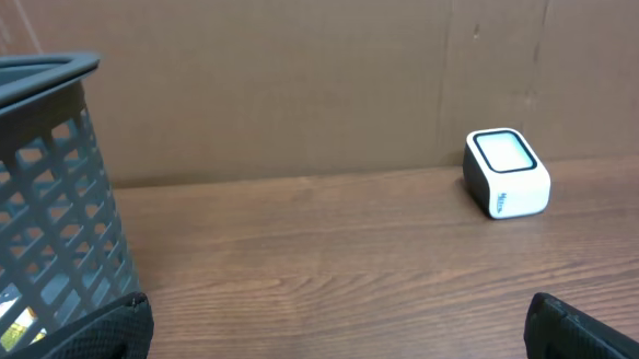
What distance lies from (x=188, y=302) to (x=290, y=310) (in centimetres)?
12.5

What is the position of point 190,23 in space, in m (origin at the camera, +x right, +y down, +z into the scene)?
(-0.193, -0.235, 0.546)

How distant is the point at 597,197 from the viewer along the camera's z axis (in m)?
0.53

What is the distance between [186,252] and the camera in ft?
1.66

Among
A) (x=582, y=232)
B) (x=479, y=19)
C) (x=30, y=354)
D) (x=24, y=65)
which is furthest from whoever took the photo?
(x=479, y=19)

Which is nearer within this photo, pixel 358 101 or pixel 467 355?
pixel 467 355

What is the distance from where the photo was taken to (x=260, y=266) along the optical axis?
466 millimetres

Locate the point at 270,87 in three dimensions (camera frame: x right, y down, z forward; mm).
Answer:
(-79, -152, 591)

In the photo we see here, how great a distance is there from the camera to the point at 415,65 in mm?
562

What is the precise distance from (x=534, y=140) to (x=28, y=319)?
28.10 inches

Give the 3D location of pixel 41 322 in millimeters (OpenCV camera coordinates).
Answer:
(-191, 98, 248)

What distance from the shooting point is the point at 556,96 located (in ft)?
1.90

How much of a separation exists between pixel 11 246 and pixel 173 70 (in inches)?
16.58

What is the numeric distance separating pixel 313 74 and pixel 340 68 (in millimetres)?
45

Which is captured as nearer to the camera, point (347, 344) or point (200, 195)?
point (347, 344)

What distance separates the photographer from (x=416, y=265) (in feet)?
1.45

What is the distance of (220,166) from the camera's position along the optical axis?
2.208 ft

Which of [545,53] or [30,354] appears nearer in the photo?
[30,354]

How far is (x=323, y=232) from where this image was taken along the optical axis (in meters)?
0.51

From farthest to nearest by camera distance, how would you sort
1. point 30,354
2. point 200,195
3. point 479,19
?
point 200,195, point 479,19, point 30,354

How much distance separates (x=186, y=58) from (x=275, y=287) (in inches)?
15.18

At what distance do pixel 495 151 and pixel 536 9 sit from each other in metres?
0.22

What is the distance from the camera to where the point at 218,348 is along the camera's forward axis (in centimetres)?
36.6
